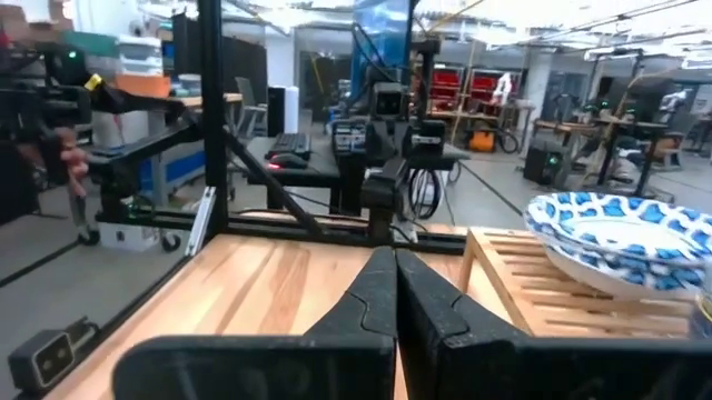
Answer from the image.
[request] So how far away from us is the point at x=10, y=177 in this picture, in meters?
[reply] 2.587 m
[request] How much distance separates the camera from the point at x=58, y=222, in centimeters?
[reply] 262.5 cm
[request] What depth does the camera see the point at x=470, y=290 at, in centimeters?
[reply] 66.1 cm
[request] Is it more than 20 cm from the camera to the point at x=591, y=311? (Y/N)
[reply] Y
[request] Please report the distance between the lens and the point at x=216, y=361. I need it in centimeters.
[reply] 3.5 cm
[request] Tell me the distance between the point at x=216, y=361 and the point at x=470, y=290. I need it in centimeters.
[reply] 67.7 cm
